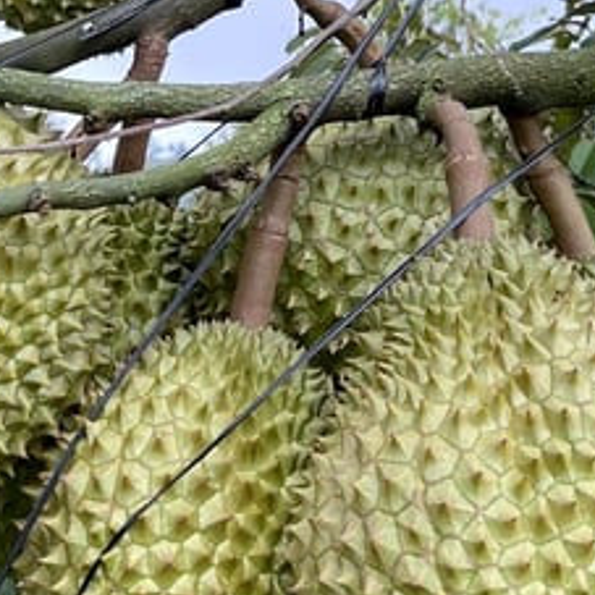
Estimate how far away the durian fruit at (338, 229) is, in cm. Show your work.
Edge pixels: (191, 305), (511, 153)
Actual size: about 20.8 cm
Size in pixels = sqrt((511 - 191)^2 + (305 - 153)^2) = 354 px
Focal length: about 1500 px
Distance from the camera = focal length * actual size / size in pixels = 1500 * 20.8 / 354 = 88.1 cm
